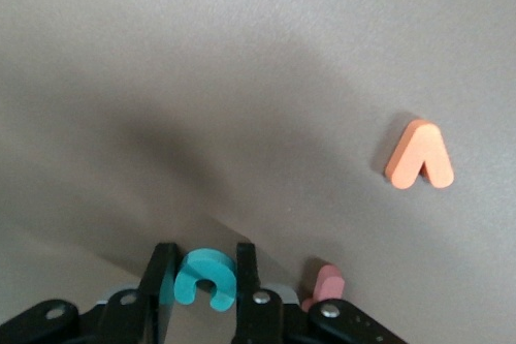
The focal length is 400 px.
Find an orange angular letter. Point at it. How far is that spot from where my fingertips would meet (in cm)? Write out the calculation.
Where the fingertips would meet: pixel (204, 267), depth ≈ 16.4 cm
Orange angular letter: pixel (419, 153), depth ≈ 14.0 cm
Forward = object depth − fingertip depth = 14.0 − 16.4 = -2.4 cm
Right of the fingertips ≈ 7.7 cm
Down from the fingertips ≈ -4.9 cm
Total distance = √(forward² + right² + down²) = √((-2.4)² + 7.7² + (-4.9)²) = 9.4 cm
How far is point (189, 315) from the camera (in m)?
0.161
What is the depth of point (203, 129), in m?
0.144
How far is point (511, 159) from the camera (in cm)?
14.7
